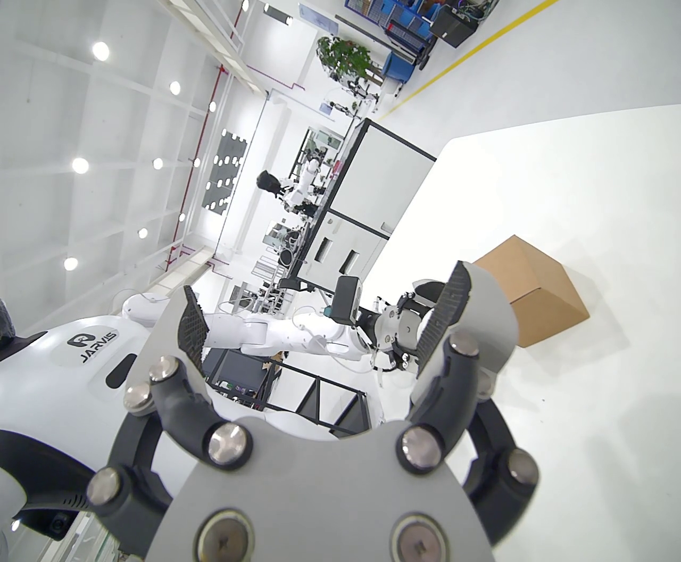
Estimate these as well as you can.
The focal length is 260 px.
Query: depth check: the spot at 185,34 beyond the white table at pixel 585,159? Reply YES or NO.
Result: YES
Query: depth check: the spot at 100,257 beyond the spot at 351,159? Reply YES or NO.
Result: YES
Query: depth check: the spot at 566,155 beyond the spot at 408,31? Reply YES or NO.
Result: NO
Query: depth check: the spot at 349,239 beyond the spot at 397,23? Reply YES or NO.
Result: NO
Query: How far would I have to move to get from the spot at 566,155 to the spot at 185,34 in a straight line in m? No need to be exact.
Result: Approximately 5.6 m
